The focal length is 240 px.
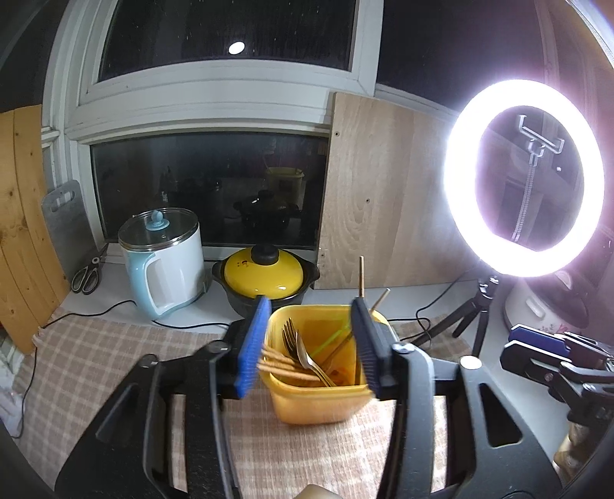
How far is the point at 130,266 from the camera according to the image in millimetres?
294

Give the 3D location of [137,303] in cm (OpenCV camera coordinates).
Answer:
(-28.1, 10.0, 30.8)

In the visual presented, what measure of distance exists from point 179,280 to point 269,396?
0.24 metres

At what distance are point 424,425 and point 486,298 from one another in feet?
1.07

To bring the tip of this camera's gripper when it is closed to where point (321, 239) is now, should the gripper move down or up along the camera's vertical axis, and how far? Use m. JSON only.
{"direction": "up", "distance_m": 0.042}

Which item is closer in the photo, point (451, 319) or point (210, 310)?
point (451, 319)

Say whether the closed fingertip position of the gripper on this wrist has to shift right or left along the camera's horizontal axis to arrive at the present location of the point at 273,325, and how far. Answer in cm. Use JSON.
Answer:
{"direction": "left", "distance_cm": 3.6}

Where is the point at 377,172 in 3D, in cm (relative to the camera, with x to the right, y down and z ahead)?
(13.5, -13.7, 43.2)

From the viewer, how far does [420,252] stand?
521 millimetres

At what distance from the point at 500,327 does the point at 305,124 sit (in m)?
0.66

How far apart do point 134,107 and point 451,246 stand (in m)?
0.80

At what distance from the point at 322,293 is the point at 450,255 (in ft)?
1.16

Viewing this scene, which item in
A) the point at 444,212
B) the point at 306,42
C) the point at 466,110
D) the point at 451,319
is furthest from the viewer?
the point at 444,212

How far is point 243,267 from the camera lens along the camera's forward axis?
388 millimetres

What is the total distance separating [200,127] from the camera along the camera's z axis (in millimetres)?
390

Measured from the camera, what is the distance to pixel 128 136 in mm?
372

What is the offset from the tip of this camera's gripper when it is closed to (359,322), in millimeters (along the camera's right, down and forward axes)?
(23, 1, -31)

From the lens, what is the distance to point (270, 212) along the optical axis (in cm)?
55.3

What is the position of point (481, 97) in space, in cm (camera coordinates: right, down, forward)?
(19.8, -16.6, 17.6)

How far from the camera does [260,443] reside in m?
0.21

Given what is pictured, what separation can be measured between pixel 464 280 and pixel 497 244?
0.44 metres

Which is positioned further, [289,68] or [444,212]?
[444,212]

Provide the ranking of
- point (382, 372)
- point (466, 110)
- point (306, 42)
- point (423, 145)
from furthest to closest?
point (423, 145) > point (306, 42) > point (466, 110) > point (382, 372)

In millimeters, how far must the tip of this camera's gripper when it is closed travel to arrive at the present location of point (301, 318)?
145

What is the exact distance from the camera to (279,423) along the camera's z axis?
0.799 feet

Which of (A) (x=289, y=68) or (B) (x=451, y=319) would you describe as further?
(A) (x=289, y=68)

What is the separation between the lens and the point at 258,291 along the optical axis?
0.36 m
